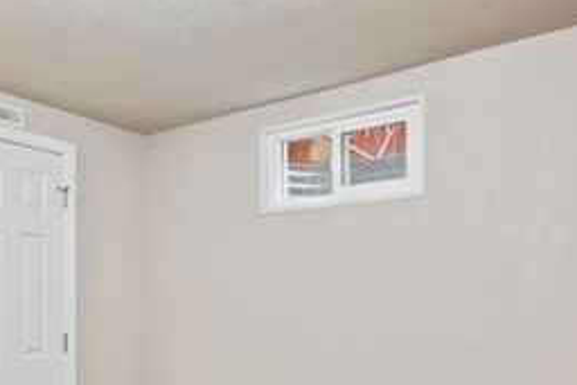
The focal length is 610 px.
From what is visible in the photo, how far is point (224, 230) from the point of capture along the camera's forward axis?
363 cm

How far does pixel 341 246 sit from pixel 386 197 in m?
0.34

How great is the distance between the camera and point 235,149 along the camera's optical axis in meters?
3.67

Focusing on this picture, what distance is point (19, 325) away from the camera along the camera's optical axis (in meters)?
3.05

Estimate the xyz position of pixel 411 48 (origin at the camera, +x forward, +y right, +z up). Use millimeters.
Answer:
(2932, 515, 609)

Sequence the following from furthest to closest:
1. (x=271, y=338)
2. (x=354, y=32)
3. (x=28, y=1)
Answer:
(x=271, y=338) → (x=354, y=32) → (x=28, y=1)

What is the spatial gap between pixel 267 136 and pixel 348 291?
1014 millimetres

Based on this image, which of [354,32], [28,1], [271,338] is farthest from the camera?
[271,338]

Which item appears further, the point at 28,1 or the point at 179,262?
the point at 179,262

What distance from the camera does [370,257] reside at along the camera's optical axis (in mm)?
3111

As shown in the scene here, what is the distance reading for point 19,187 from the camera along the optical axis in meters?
3.16

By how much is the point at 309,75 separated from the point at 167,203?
1.30m

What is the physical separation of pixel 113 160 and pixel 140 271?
73 cm

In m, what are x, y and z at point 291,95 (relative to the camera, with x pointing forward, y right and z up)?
(3.47, -0.01, 0.50)

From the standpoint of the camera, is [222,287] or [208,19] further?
[222,287]

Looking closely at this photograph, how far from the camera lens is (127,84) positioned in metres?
3.16

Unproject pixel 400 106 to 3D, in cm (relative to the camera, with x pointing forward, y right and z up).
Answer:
(318, 52, 39)

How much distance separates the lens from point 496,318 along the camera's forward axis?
275cm

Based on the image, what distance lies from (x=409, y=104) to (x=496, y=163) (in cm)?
53

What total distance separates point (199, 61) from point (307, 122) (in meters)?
0.75

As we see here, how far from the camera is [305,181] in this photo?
3.47 metres

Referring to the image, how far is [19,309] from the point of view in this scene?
3.06 m

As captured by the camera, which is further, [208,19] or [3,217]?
[3,217]
